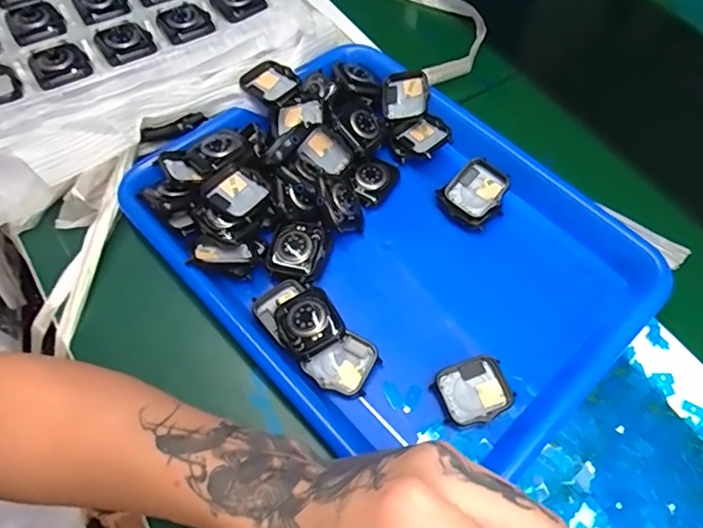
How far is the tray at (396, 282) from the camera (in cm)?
37.4
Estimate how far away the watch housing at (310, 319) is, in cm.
33.5
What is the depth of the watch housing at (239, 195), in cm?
36.5
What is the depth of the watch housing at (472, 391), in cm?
32.8
